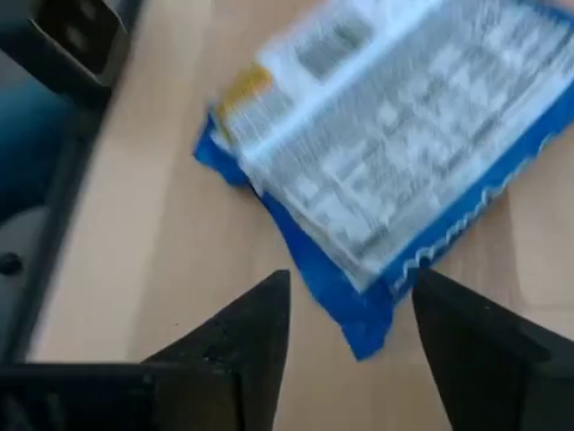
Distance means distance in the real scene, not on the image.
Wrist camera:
> How far apart, point to point, are the spot at pixel column 340, row 256 and the spot at pixel column 355, row 120?
4.7 centimetres
> Which sits closer to the camera, the spot at pixel column 177, row 176 or the spot at pixel column 227, row 129, in this frame?
the spot at pixel column 227, row 129
> More than 16 centimetres between the camera and the spot at pixel column 484, row 351? Write 1 for yes and 0 for no.
0
